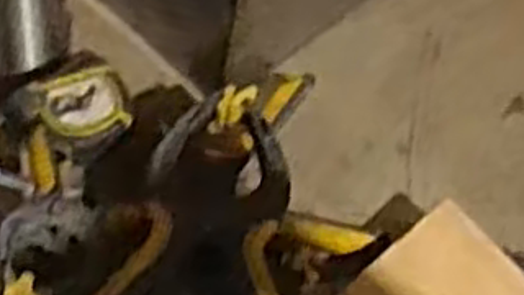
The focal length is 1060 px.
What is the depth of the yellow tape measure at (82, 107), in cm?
79.7
